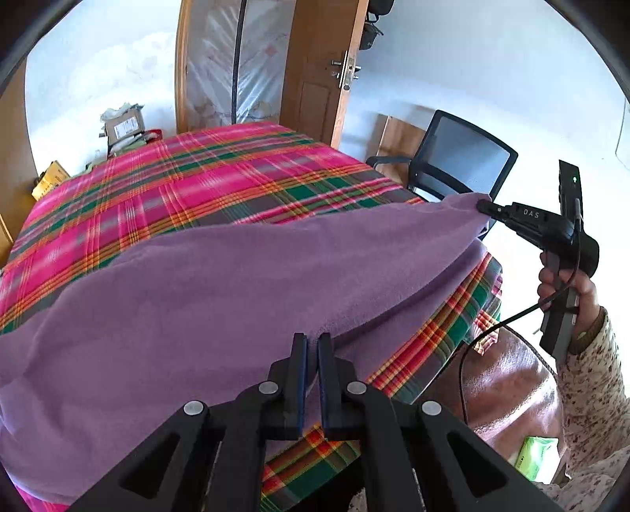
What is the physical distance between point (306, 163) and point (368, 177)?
0.388 feet

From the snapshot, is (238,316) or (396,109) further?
(396,109)

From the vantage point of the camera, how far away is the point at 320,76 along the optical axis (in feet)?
2.98

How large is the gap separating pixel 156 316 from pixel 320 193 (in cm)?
28.4

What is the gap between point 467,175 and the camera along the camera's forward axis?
2.764 ft

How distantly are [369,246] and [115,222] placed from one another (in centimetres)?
33.6

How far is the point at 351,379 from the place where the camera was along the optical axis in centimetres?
8.1

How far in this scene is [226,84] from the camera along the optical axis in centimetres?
120.6

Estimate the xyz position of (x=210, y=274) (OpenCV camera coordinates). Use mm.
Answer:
(-68, -1, 150)

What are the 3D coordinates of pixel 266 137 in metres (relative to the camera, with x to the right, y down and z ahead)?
(-0.113, -0.341, 0.515)

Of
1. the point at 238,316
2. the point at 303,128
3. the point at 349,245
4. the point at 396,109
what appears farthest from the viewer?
the point at 303,128

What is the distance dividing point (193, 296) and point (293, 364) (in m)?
0.09

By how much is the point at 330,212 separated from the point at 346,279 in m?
0.18

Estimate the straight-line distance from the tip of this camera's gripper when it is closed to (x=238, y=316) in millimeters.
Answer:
45

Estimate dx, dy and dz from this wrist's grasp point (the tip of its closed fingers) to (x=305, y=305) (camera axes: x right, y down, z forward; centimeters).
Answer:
(-0.4, -1.7, 1.7)

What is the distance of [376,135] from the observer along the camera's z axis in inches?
47.95

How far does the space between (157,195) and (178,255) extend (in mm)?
231

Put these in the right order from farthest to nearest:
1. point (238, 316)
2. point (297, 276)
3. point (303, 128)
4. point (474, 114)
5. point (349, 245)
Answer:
point (303, 128)
point (474, 114)
point (349, 245)
point (297, 276)
point (238, 316)

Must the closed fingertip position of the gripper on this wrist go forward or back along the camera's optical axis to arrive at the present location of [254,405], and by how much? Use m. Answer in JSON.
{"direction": "back", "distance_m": 0.064}

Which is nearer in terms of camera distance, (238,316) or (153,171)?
(238,316)

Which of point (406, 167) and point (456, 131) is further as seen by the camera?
point (406, 167)

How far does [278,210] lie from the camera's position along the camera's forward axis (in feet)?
0.99

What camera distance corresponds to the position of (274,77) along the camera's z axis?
135.4cm

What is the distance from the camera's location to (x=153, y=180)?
1.088ft

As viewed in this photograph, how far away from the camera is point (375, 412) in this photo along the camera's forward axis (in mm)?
63

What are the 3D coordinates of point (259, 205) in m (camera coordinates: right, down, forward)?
(-0.070, -0.093, 0.305)

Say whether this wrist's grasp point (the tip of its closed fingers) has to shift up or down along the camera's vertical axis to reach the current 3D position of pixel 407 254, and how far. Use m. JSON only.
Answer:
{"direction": "up", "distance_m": 0.052}
